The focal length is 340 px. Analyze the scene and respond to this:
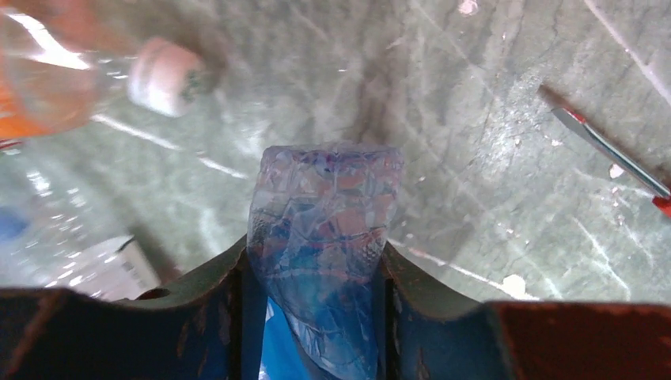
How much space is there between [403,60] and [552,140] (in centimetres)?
7.2

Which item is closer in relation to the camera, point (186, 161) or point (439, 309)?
point (439, 309)

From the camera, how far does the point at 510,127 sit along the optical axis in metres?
0.145

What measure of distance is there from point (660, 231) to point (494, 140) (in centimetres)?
8.9

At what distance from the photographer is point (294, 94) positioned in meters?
0.159

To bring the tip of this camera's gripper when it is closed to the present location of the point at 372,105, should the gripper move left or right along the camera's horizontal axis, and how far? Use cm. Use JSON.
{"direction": "right", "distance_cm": 2.3}

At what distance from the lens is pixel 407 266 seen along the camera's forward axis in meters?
0.097

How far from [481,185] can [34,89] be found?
19.9 cm

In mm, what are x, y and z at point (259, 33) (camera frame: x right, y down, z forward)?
(-33, -69, 147)

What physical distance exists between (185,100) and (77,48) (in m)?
0.051

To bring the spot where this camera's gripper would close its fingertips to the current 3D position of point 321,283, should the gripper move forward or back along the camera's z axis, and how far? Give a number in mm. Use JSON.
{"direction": "back", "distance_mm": 37}

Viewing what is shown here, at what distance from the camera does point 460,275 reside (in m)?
0.194

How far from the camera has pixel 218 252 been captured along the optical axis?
0.230 m

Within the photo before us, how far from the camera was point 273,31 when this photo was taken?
0.478 feet

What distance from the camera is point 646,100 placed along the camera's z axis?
0.129 meters

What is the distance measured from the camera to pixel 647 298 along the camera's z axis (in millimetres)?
176

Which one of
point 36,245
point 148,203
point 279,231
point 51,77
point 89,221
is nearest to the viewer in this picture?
point 279,231

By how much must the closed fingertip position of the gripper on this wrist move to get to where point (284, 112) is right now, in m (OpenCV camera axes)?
(-0.018, -0.056, 0.016)

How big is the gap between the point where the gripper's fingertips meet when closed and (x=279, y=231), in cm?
3.6

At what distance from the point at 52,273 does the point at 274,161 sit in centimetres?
29.2

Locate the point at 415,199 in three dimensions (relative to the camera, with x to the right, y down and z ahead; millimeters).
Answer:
(41, 4, 175)

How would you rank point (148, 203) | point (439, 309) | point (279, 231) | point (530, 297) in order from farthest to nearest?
point (148, 203) > point (530, 297) > point (279, 231) > point (439, 309)

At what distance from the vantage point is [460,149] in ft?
0.509

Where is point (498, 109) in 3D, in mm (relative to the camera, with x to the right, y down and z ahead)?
(69, -35, 142)

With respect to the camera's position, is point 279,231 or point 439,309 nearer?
point 439,309

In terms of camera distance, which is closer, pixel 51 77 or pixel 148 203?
pixel 51 77
